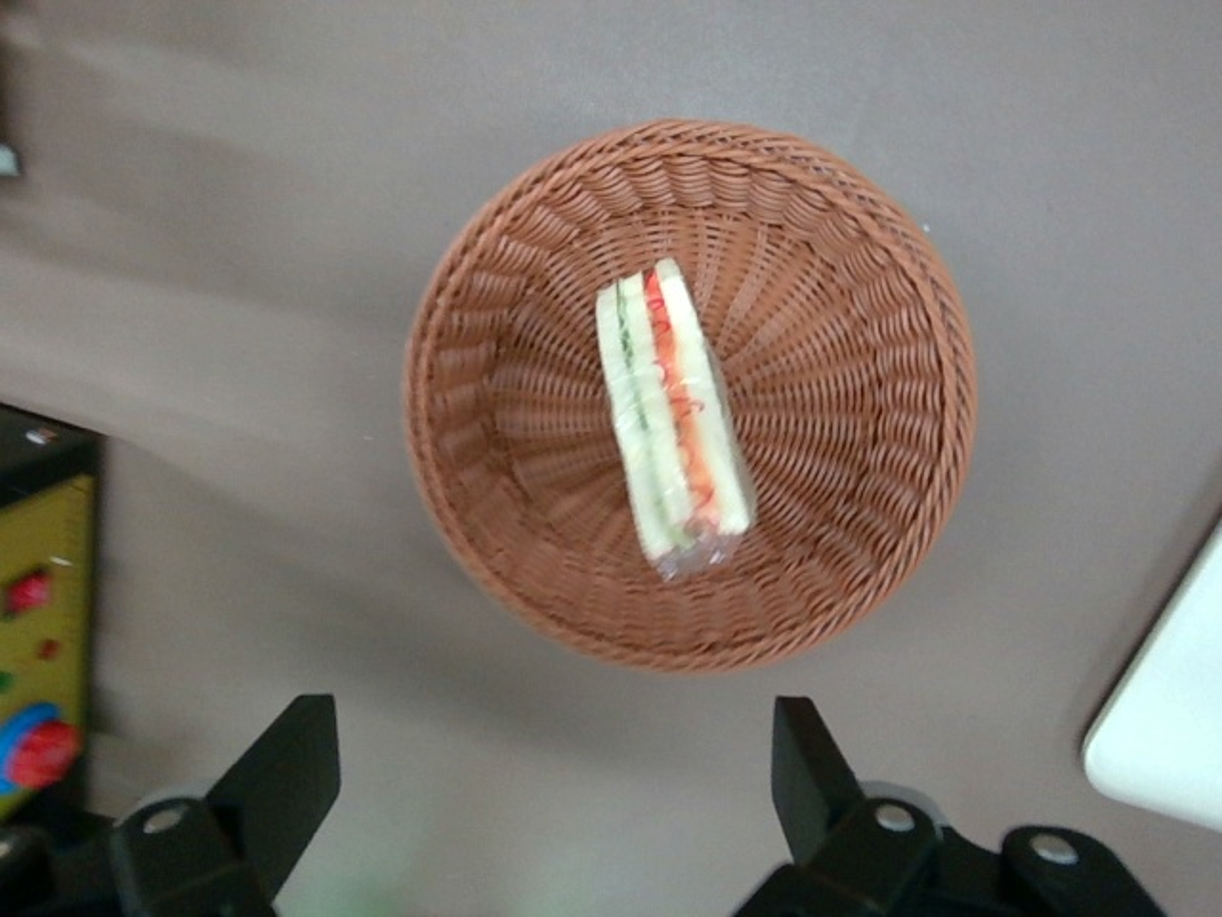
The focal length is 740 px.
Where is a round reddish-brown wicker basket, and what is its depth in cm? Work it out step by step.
Location: (833, 323)
Endpoints: (405, 395), (974, 395)
Span in pixels = 974 - 405 = 569 px
True span ≈ 28.7 cm
Distance from the camera = focal length * true span / span in pixels = 740 * 28.7 / 569 = 37.3 cm
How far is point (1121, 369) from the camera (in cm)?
40.5
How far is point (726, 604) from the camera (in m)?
0.444
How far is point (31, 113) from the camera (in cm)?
41.6
